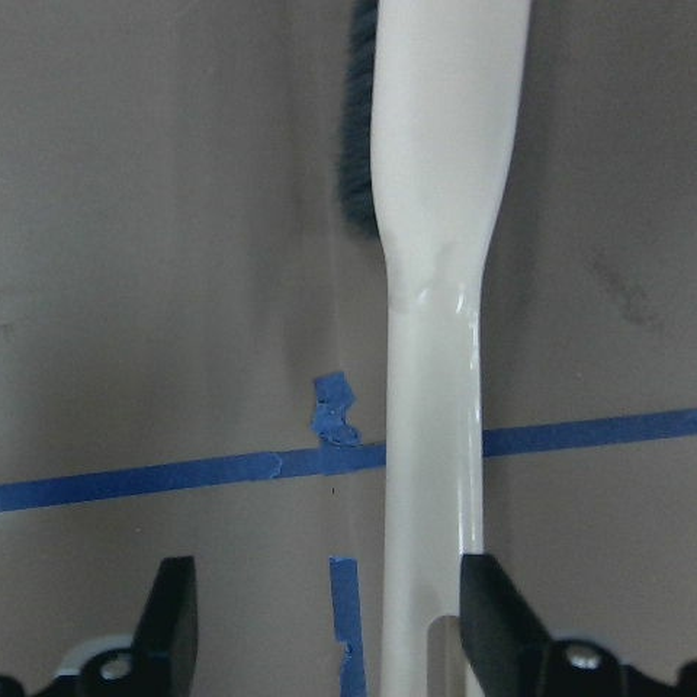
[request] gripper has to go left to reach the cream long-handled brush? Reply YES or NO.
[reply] NO
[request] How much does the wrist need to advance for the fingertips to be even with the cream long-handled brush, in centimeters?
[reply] 2.7
